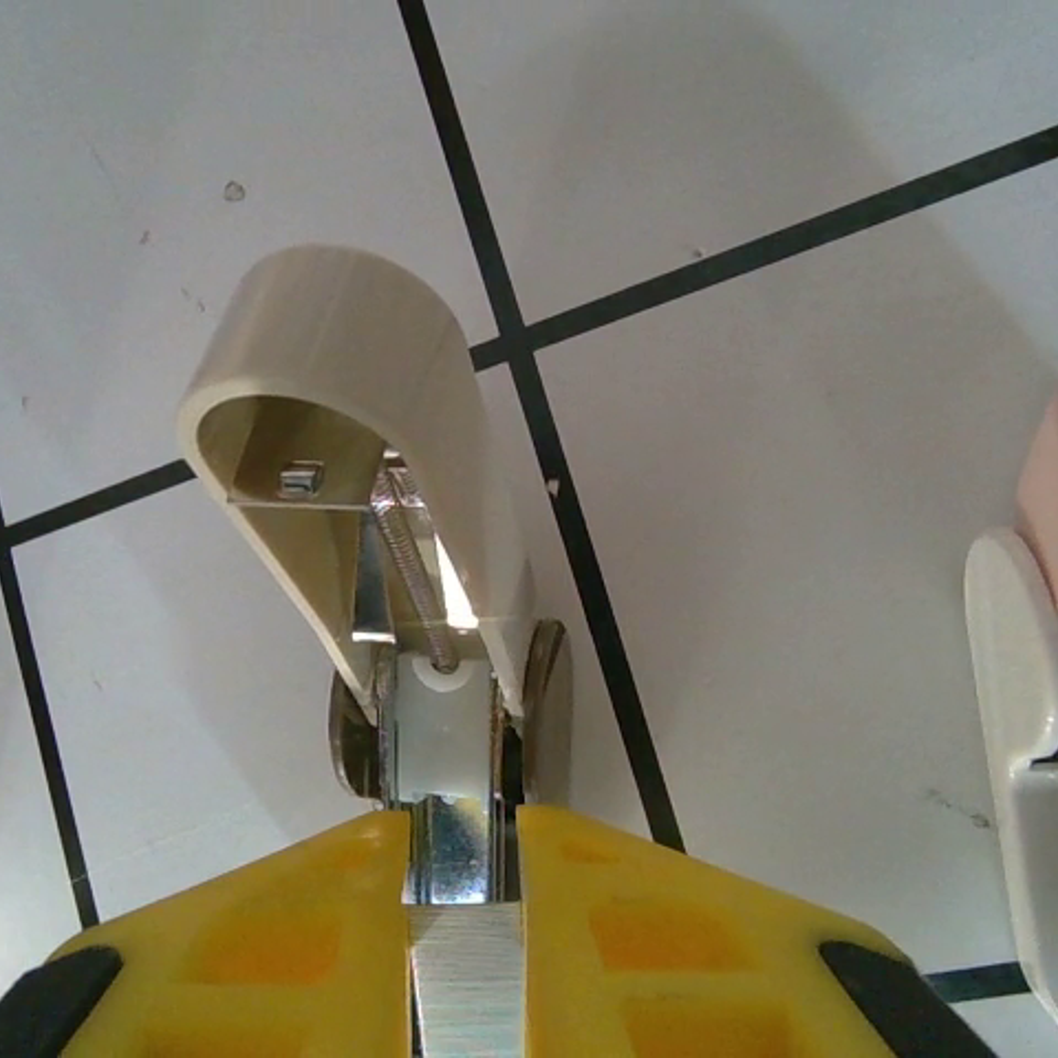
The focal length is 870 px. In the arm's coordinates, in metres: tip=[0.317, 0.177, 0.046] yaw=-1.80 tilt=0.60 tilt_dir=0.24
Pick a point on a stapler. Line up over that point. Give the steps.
Stapler: at (358, 397)
Going straight down, the gripper lands at: (499, 825)
Error right in the picture ≈ 0.003 m
Error up in the picture ≈ 0.043 m
Picture right, in the arm's axes = (cos(yaw), sin(yaw)) = (cos(-1.80), sin(-1.80)) = (-0.227, -0.974)
Picture up, in the arm's axes = (-sin(yaw), cos(yaw)) = (0.974, -0.227)
Move = error right × picture right + error up × picture up = 0.003 × (-0.227, -0.974) + 0.043 × (0.974, -0.227) = (0.041, -0.013) m
New position = tip + move = (0.317, 0.177) + (0.041, -0.013) = (0.358, 0.164) m
Distance to move = √(0.041² + (-0.013)²) = 0.043 m
Already lined up (within 0.02 m)? 0.043 ≥ 0.02, so no
